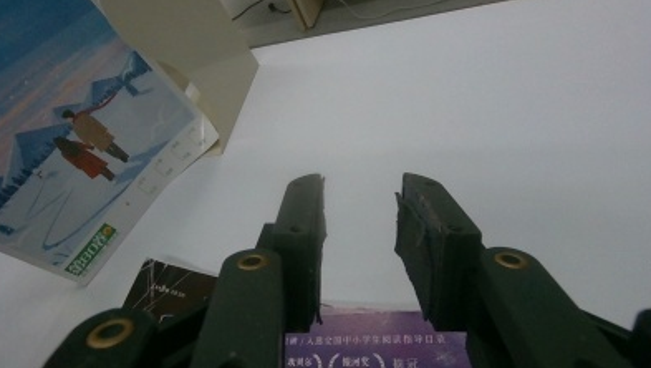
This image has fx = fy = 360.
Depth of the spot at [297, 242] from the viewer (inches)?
3.0 in.
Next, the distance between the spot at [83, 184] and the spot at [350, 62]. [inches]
10.1 in.
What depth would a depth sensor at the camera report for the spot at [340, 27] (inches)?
65.9 in.
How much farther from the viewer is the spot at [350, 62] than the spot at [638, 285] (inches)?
7.4 in.
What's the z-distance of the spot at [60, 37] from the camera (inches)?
8.7 in.
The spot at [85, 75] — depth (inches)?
9.4 in.
